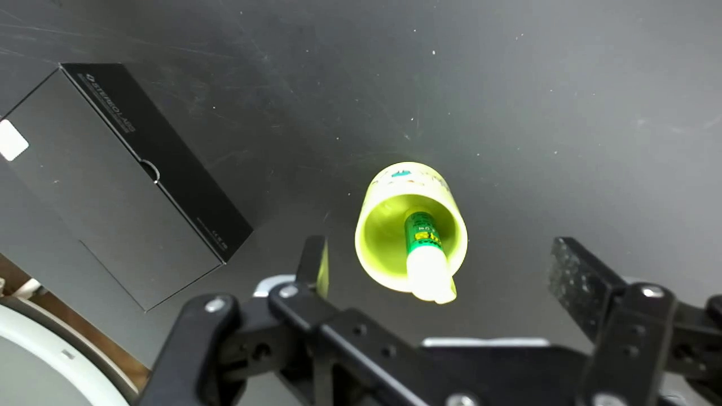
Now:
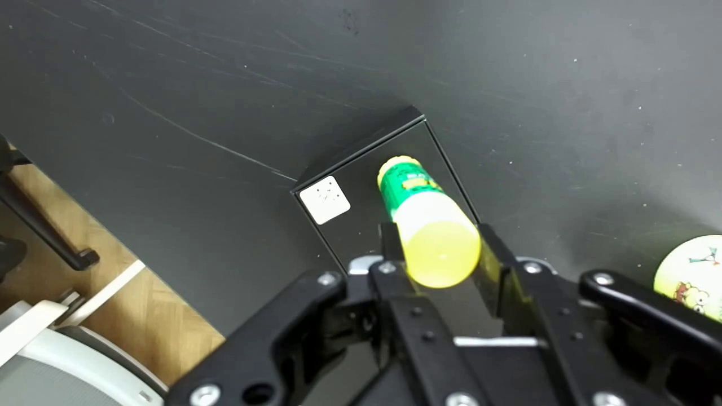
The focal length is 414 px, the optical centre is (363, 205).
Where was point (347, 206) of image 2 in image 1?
[26, 145]
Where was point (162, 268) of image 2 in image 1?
out of view
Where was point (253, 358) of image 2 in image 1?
on the gripper
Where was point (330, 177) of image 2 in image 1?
[7, 121]
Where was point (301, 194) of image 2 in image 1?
out of view
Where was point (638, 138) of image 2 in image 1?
[313, 78]
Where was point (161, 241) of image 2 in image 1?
out of view
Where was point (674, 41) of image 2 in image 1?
out of view
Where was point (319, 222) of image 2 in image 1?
[8, 159]
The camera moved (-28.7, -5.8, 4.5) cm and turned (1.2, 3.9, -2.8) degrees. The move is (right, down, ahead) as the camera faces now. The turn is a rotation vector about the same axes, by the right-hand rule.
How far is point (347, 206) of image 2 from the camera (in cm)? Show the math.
In image 1: (26, 145)
Lens distortion: small
With the camera's turn undone = (26, 145) rotated by (-1.2, -3.9, 2.8) degrees = (-19, 132)
Parallax in x = -19 - 347 = -366 px
Pixels from centre = -19 - 363 = -382 px
Depth = (focal length * move right - pixels from centre * move ahead) / parallax = (414 * (-28.7) - (-382) * 4.5) / (-366) = (-11881.8 - (-1719)) / (-366) = -10162.8 / (-366) = 27.8 cm
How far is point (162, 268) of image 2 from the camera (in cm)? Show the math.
In image 1: out of view, so can't triangulate
Depth by eye: about 38.6 cm
